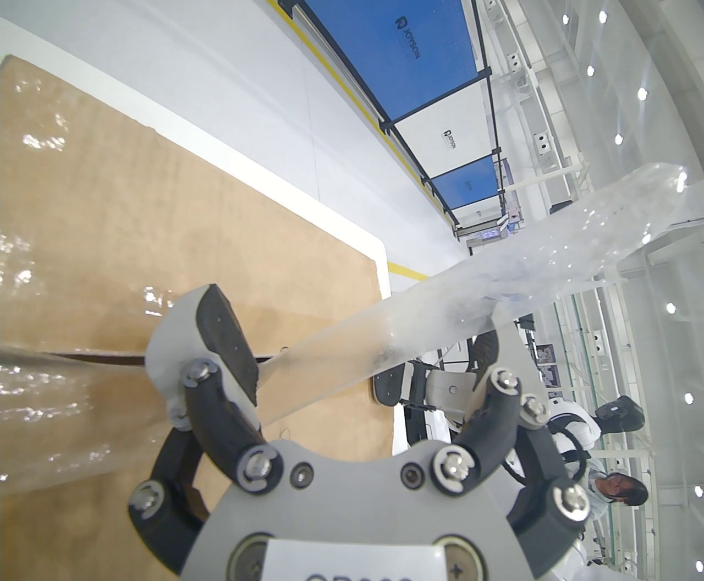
Q1. Please report the distance between the lens and the spot at pixel 70,393.
A1. I'd estimate 9 cm.

Q2. whats closer to the camera the spot at pixel 471,44 or the spot at pixel 412,104
A2. The spot at pixel 471,44, by the look of it.

Q3. Could you check which is nearer to the camera, the spot at pixel 381,125 or the spot at pixel 495,43?
A3. It's the spot at pixel 381,125.

